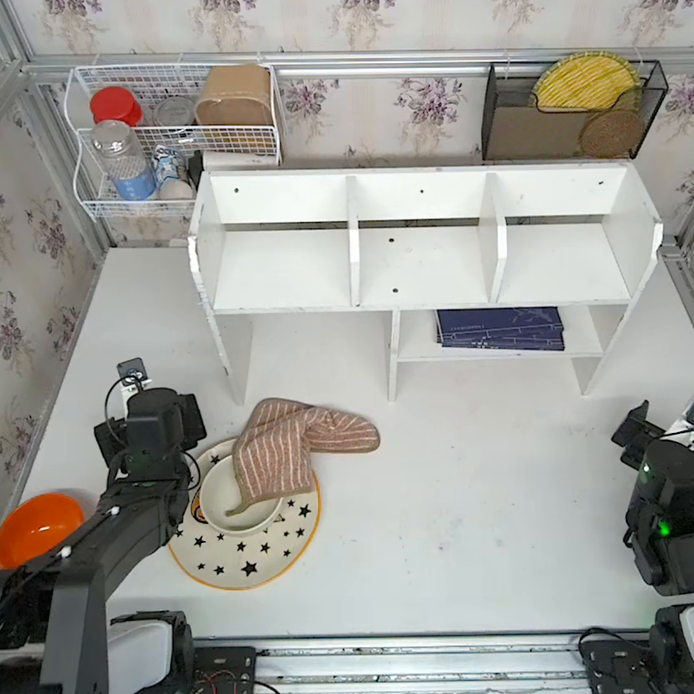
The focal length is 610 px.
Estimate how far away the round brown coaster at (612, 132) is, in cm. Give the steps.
Actual size ~ 10.3 cm
Endpoints: (580, 132), (644, 132)
Apparent size = 644 - 580 = 64 px
Distance from the camera = focal length * actual size / apparent size = 610 * 10.3 / 64 = 98.2 cm
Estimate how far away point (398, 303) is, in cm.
81.6
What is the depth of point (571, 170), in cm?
82.5
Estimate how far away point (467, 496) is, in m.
0.913
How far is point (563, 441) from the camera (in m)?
0.960
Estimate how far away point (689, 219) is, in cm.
123.8
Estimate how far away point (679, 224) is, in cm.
125.9
